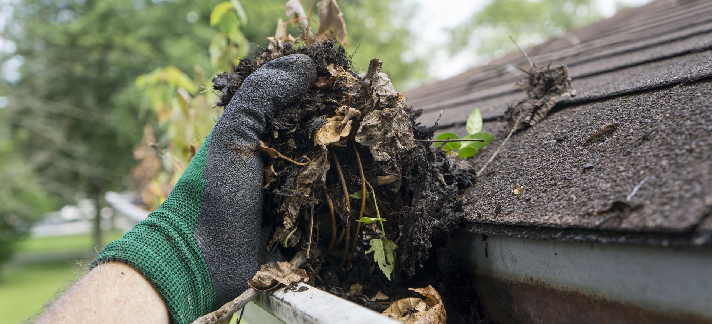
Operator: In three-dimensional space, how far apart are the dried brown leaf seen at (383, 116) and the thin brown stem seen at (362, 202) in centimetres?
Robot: 6.2 cm
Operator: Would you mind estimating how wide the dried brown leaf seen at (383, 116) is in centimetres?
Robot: 3.3 cm
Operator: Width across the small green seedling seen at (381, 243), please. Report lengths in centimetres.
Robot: 2.3 cm
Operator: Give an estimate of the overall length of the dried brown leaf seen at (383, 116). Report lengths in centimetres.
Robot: 7.0 cm
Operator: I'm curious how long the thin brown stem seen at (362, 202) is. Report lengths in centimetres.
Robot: 8.8 cm
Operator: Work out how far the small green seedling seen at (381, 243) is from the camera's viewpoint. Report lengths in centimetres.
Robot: 35.0 cm
